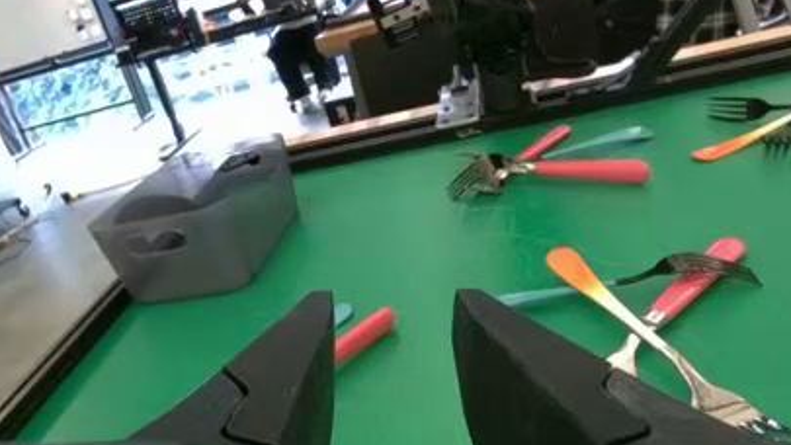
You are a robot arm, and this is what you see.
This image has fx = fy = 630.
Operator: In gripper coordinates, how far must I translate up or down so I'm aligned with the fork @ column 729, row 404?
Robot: Shift 126mm down.
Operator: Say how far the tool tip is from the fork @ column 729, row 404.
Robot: Something like 255mm.
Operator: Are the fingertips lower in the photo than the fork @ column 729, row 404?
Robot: No.
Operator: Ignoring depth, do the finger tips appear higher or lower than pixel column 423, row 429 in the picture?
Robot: The finger tips are higher in the picture.
